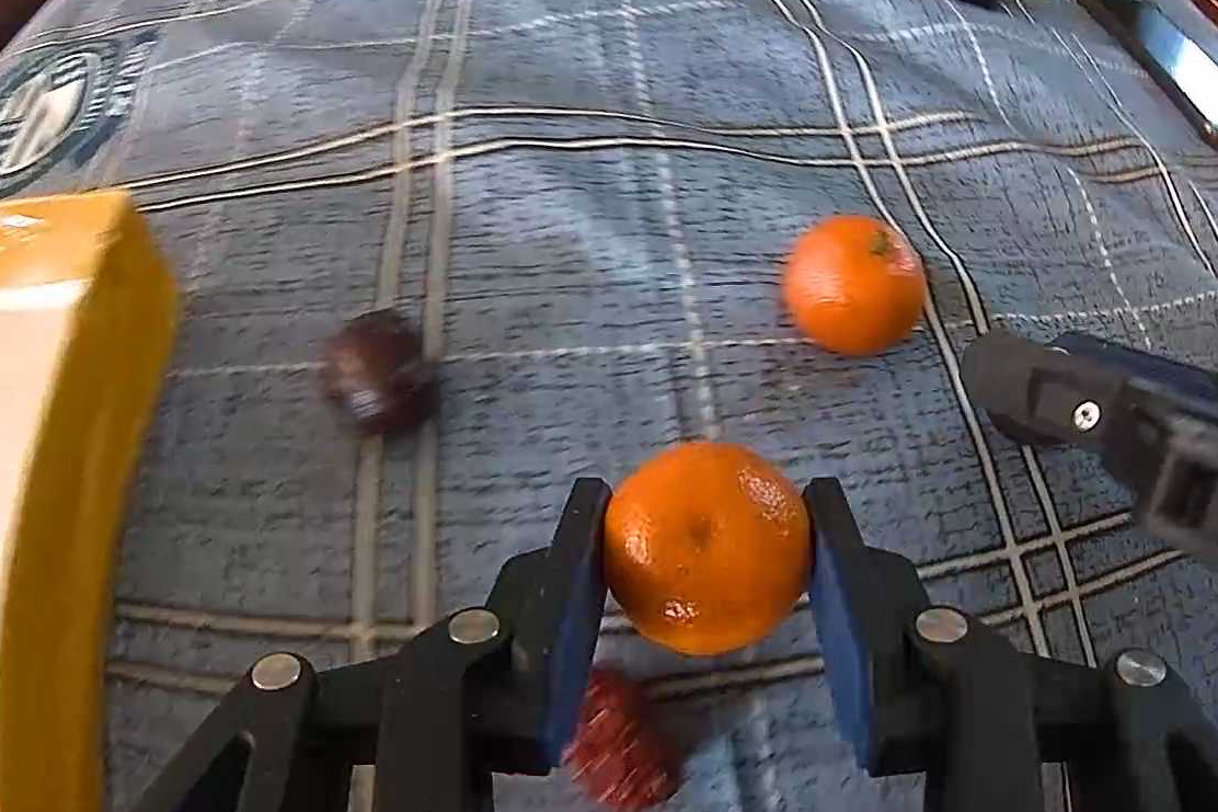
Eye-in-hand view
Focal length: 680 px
- Suppose the gripper picks items starting from the bottom of the frame and working up. Which of the red strawberry-like fruit seen at <616, 753> or the orange seen at <708, 545> does it pick second?
- The orange
- When handing tools across in bottom-to-top image order, which of the red strawberry-like fruit seen at <616, 753> or the orange seen at <708, 545> passes over first?
- The red strawberry-like fruit
